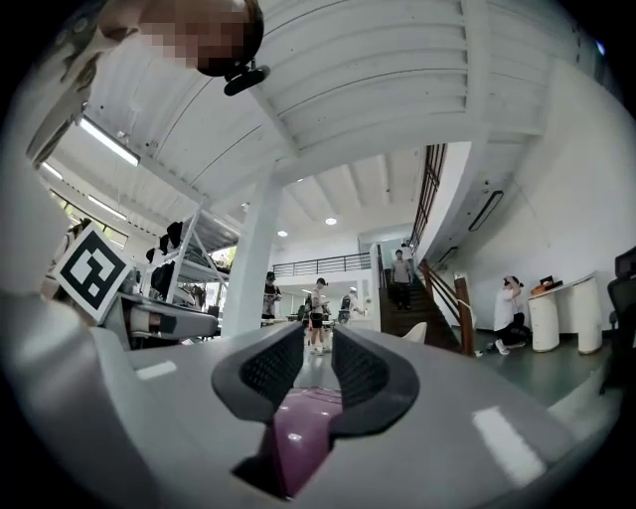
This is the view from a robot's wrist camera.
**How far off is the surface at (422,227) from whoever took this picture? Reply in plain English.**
The surface at (422,227) sits 384cm from the camera.

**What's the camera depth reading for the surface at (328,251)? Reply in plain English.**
The z-distance from the camera to the surface at (328,251) is 698cm.

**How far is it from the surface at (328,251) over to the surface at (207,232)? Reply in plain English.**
Measured point to point, the surface at (328,251) and the surface at (207,232) are 585cm apart.

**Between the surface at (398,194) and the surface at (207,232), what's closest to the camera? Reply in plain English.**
In the comparison between the surface at (398,194) and the surface at (207,232), the closer to the camera is the surface at (207,232).

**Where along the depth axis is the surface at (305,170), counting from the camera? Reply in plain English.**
Looking through the camera, the surface at (305,170) is about 156cm away.

